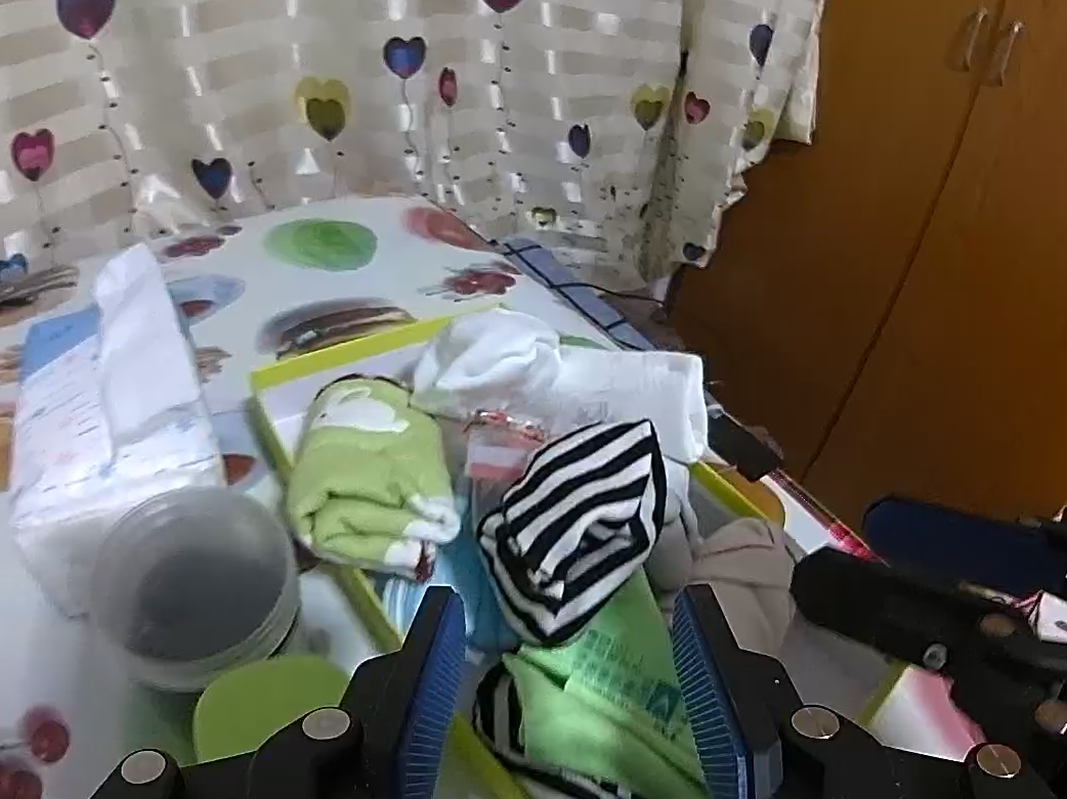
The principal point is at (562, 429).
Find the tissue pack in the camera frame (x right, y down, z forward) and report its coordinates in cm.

(-15.2, -0.5, 17.4)

